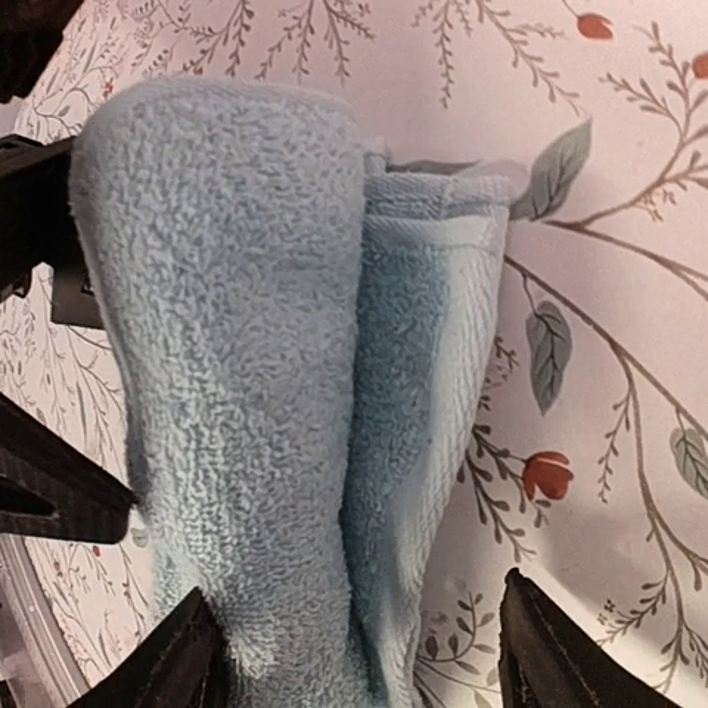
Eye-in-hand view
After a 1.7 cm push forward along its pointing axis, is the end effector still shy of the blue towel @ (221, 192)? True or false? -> True
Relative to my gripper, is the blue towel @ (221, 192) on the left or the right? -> Pretty sure it's left.
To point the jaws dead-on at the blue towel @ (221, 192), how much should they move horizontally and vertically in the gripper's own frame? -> Go 2.6 cm to the left and 7.6 cm up.
